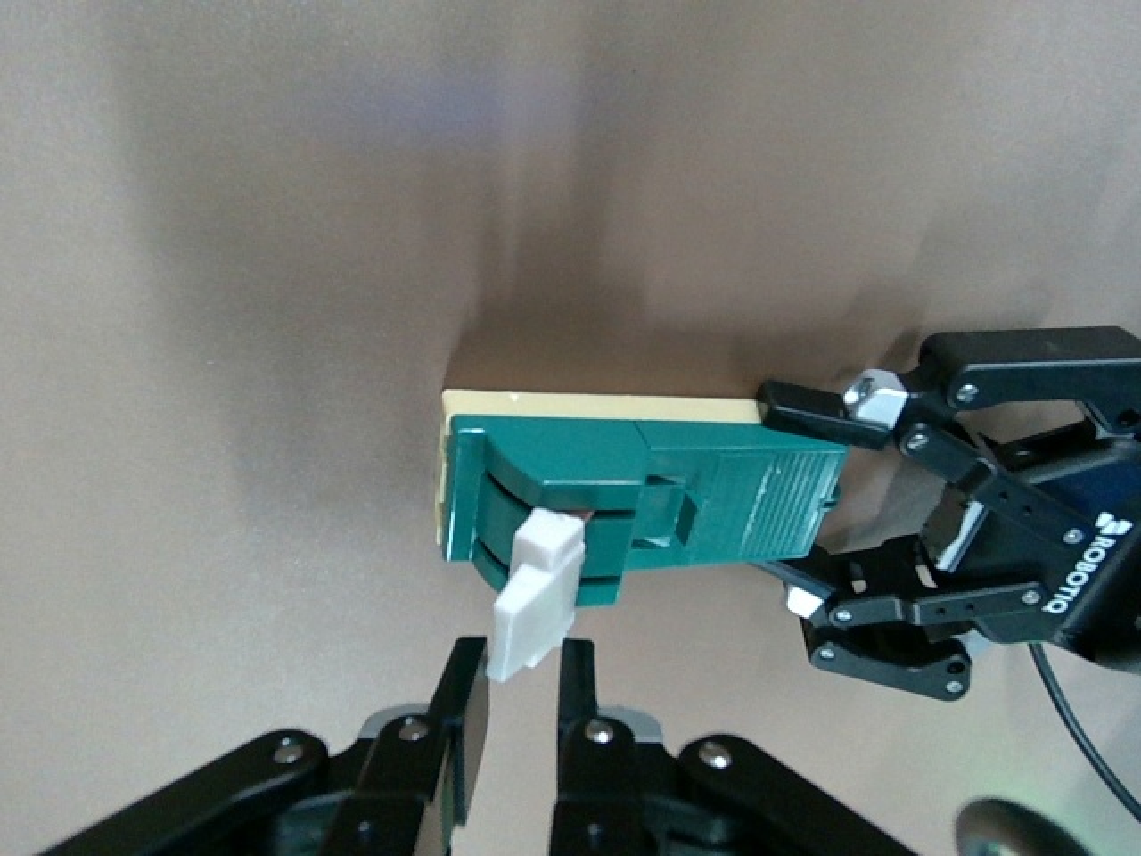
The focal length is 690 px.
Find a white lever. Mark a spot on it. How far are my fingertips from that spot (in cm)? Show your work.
Where the fingertips would meet: pixel (529, 682), depth ~ 16.4 cm
White lever: pixel (535, 598), depth ~ 15.0 cm
Ahead = object depth - fingertip depth = 15.0 - 16.4 = -1.4 cm
Right of the fingertips ~ 0.2 cm
Down from the fingertips ~ -2.3 cm
Distance = sqrt(ahead**2 + right**2 + down**2) = sqrt((-1.4)**2 + 0.2**2 + (-2.3)**2) = 2.7 cm
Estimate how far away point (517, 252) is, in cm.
18.1
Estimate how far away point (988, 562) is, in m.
0.217
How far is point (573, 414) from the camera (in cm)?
19.3
